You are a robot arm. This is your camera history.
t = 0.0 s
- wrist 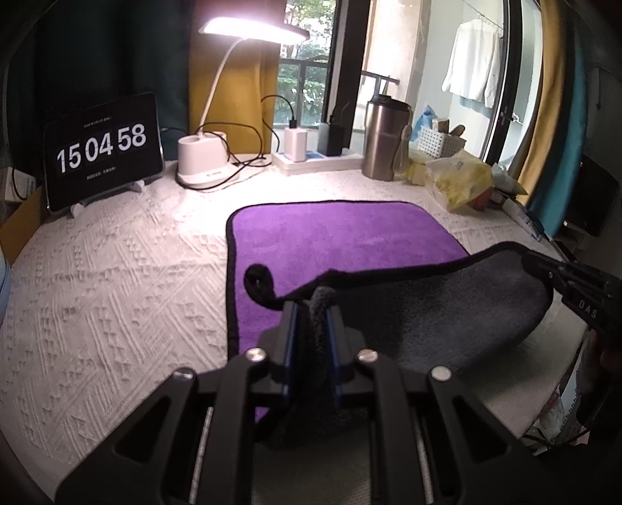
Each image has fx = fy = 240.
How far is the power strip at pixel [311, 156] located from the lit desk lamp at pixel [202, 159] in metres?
0.210
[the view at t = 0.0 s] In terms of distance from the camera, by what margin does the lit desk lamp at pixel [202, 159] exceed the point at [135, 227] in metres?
0.114
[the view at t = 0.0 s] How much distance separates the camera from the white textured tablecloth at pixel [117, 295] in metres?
0.172
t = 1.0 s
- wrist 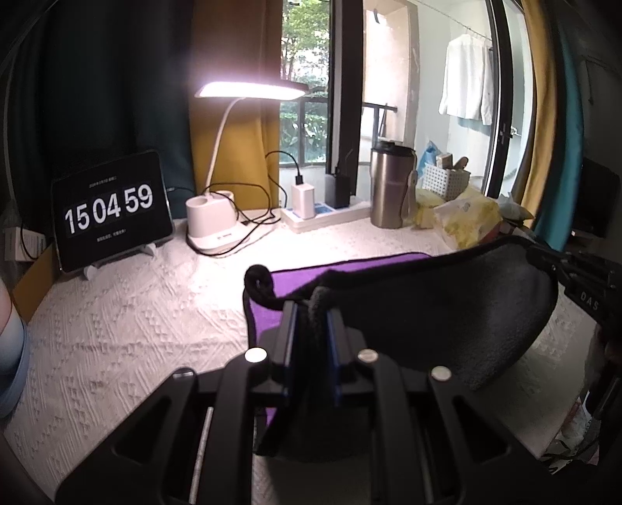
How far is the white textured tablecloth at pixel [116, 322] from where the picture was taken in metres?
0.220
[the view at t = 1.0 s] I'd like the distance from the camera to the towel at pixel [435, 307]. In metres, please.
0.150
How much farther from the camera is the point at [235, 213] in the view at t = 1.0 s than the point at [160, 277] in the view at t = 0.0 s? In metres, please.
0.230
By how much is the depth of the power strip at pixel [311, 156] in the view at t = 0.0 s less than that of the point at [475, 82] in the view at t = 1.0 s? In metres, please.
0.647
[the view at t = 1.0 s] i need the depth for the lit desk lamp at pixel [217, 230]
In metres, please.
0.409
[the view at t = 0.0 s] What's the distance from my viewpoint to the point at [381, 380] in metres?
0.065
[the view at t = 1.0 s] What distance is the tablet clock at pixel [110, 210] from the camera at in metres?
0.315
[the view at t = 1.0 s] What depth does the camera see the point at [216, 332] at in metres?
0.235
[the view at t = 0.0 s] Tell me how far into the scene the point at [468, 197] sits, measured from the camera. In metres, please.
0.354
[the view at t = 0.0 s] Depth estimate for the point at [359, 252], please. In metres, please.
0.258
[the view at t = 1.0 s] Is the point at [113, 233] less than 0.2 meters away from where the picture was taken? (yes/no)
No
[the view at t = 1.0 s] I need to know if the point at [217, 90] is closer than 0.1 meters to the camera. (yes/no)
No
